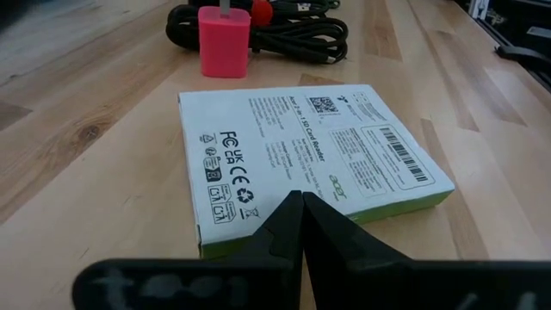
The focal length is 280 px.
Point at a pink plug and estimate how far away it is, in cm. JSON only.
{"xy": [225, 21], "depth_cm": 19.6}
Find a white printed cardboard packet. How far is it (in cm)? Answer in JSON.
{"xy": [316, 139], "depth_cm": 15.5}
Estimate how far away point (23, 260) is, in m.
0.097
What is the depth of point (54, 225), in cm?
10.7
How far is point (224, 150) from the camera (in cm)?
13.6
